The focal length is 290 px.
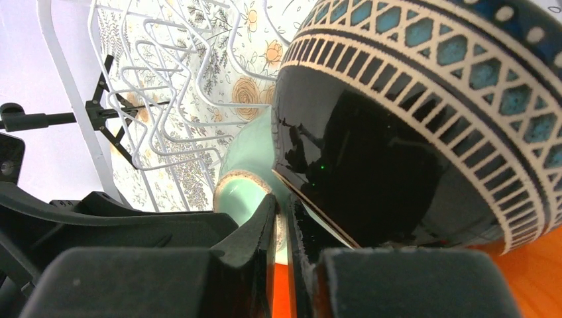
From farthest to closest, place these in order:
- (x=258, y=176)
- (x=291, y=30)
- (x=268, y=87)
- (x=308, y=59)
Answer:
(x=268, y=87), (x=291, y=30), (x=258, y=176), (x=308, y=59)

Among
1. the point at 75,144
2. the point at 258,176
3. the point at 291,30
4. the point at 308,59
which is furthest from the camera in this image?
the point at 75,144

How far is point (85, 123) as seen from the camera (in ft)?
0.855

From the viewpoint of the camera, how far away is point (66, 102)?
21.01 inches

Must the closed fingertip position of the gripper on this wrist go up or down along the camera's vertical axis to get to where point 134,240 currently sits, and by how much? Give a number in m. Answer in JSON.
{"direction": "down", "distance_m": 0.023}

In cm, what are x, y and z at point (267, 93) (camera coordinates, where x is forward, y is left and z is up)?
(25.2, 1.4, 6.1)

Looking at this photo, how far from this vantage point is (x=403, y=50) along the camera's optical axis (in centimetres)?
6.6

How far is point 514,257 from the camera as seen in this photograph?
0.113m

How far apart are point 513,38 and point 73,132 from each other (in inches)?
27.06

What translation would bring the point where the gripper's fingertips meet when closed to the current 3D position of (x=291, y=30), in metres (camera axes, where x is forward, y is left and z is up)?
(0.069, -0.007, 0.119)

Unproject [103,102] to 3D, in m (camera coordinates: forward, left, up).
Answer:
(0.425, 0.270, 0.090)

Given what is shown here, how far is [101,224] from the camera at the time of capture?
0.144 metres

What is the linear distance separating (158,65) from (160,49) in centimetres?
4.5

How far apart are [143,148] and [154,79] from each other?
0.430 feet

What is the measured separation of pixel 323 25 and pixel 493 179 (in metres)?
0.059

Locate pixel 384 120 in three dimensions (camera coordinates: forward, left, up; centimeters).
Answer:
(7.0, -2.5, 1.0)

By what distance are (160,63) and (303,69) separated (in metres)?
0.340

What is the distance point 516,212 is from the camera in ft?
0.228

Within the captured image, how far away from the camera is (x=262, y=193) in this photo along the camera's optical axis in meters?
0.149

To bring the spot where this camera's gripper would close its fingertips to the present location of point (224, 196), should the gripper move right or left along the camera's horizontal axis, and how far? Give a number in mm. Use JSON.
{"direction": "left", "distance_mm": 33}

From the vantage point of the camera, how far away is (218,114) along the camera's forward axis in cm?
30.8

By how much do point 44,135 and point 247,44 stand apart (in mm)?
503

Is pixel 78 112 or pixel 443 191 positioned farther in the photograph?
pixel 78 112

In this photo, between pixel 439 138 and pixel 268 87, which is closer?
pixel 439 138

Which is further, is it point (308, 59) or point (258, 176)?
point (258, 176)

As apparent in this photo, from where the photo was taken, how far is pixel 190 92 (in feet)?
1.099

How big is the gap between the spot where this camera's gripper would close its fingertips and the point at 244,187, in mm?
22
